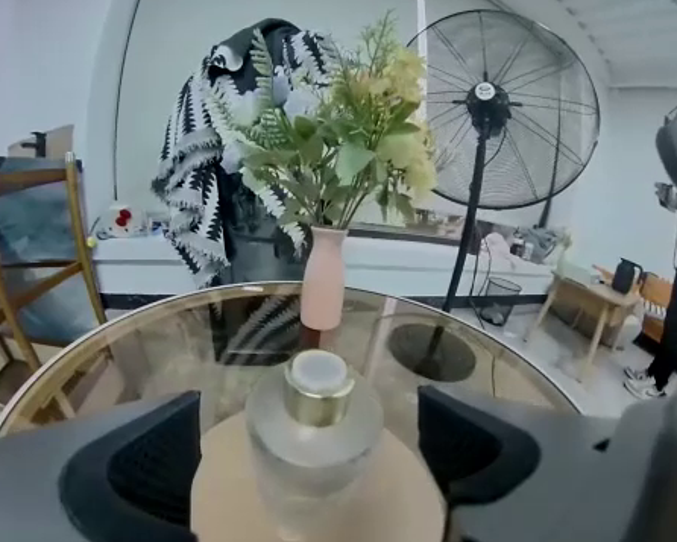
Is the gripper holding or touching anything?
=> It doesn't appear to be holding anything, though a frosted bottle with a gold collar stands between its jaws.
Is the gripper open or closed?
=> The gripper is open, with a wide gap between its two jaws.
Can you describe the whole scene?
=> A gripper is over a round glass table in a bright, white-walled room, with a frosted bottle and a pink vase of flowers in front of it. Behind the table are a black and white patterned cloth and a large black fan on a stand. There is a wooden chair on the left, and a small wooden table with a dark jug on the right.
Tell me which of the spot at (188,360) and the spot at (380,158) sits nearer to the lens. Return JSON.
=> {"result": "spot at (380,158)"}
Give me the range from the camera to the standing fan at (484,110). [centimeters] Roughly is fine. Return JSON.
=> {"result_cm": 65}
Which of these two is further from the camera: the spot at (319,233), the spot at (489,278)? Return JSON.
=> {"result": "spot at (489,278)"}
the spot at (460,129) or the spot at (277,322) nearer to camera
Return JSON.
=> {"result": "spot at (277,322)"}
